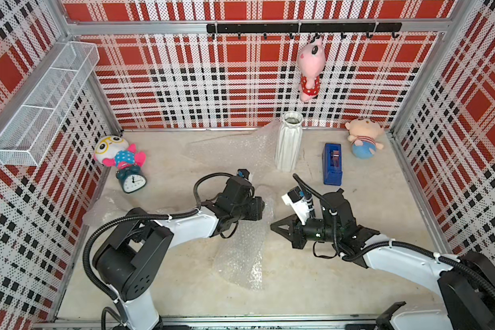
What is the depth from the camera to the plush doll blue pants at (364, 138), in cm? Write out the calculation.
Physical size: about 16.3 cm
Edges: (364, 118), (364, 159)
Size in the image = 159 - 118 = 41 px
Focal length: about 290 px
Distance = focal length * physical size / size in the image = 290 * 16.3 / 41 = 115.3 cm
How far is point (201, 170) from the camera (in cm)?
113.6
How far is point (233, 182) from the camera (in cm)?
73.5
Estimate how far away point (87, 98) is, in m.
1.07
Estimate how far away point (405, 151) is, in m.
1.22
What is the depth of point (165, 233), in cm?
49.5
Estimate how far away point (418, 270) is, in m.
0.51
